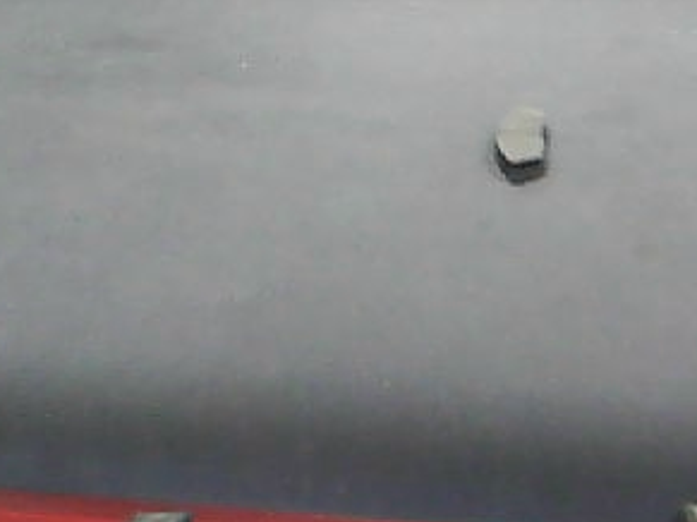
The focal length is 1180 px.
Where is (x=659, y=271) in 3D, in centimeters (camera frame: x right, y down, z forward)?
(18.1, 0.6, 68.2)

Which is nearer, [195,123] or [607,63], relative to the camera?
[195,123]

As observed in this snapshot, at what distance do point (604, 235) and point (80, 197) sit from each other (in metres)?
0.347

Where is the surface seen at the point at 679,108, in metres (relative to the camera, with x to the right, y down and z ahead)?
(0.252, -0.116, 0.896)

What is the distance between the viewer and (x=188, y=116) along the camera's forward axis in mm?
926

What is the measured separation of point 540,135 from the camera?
83.7 cm

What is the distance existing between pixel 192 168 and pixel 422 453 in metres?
0.331

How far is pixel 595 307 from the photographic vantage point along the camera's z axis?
2.141 feet

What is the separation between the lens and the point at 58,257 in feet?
2.417

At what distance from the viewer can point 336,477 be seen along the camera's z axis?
0.604 metres

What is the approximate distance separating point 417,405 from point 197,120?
0.393m

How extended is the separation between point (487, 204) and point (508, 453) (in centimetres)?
22.9

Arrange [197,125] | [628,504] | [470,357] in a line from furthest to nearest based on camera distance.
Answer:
[197,125], [470,357], [628,504]

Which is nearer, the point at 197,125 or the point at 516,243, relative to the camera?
the point at 516,243

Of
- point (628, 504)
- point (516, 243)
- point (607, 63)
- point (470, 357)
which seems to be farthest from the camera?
point (607, 63)

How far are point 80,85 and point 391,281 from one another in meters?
0.418

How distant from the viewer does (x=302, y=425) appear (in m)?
0.606

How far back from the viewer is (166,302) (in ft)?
2.239

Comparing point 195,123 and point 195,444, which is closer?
point 195,444

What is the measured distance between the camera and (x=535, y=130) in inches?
33.33

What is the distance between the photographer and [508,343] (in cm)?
62.7

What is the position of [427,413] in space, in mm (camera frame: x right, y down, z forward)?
(40, 77, 598)

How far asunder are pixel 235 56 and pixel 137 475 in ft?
1.654
